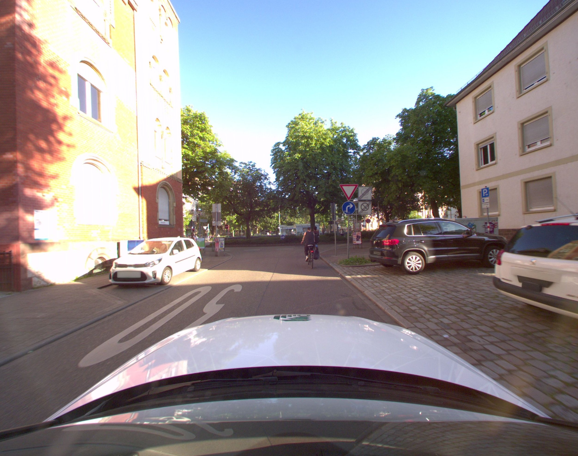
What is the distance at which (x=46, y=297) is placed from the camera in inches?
222

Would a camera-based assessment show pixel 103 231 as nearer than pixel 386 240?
No

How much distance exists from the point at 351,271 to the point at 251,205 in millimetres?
23569

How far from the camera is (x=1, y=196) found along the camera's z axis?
21.2ft

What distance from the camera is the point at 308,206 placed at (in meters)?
29.2

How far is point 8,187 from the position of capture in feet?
21.3

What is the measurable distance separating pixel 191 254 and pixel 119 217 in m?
4.30

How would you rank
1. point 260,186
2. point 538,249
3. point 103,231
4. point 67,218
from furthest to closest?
1. point 260,186
2. point 103,231
3. point 67,218
4. point 538,249

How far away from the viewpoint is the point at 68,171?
7.94 m

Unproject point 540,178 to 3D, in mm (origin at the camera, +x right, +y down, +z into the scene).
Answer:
(12270, -2377, 10989)

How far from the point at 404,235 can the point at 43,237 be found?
1128cm

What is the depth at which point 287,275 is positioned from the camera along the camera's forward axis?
25.7 feet

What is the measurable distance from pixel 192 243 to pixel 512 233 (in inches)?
376

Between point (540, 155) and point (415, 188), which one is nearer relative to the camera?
point (540, 155)

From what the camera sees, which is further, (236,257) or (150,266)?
(236,257)

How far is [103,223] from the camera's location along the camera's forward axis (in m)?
9.32

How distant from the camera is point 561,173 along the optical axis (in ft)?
33.1

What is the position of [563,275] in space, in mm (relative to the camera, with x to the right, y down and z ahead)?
(3450, 589, 2824)

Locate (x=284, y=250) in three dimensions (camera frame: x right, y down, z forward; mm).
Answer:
(-398, 1777, 17950)

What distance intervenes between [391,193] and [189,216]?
51754mm

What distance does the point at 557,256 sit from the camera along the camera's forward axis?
9.58ft

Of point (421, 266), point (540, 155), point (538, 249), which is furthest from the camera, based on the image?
point (540, 155)

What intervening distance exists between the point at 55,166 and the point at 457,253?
1328cm
